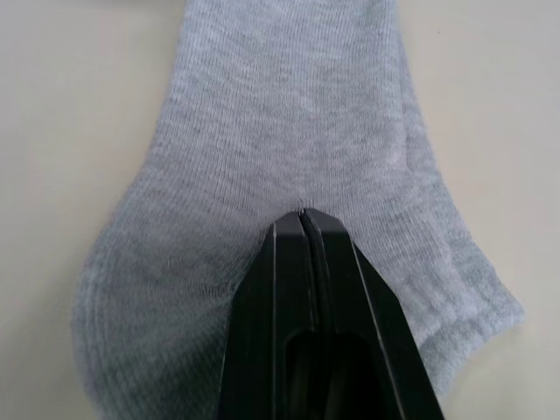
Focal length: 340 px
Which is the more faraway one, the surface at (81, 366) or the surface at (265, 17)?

the surface at (265, 17)

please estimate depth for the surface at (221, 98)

10.2 cm

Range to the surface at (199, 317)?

7.2 cm

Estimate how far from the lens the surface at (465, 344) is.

8.4 cm

